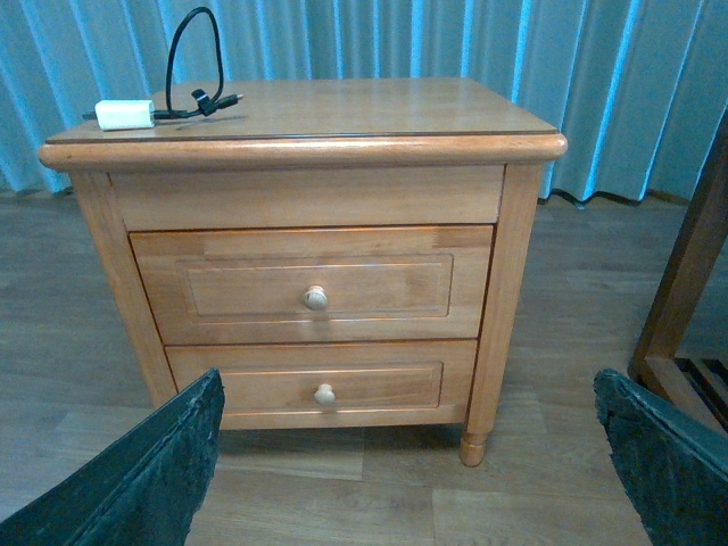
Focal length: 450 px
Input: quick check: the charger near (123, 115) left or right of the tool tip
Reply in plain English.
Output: Relative to the gripper, the charger near (123, 115) is on the left.
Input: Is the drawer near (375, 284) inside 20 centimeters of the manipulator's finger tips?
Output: No.
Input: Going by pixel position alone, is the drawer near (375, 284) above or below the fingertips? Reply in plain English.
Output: In the shot, the drawer near (375, 284) is above the fingertips.
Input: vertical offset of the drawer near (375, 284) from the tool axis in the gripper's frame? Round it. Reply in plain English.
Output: The TCP, moving up or down in the gripper frame to center on the drawer near (375, 284), needs to go 0.18 meters down.
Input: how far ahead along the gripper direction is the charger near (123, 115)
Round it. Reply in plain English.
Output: The forward offset of the charger near (123, 115) from the gripper's fingertips along the gripper's axis is 0.36 meters.
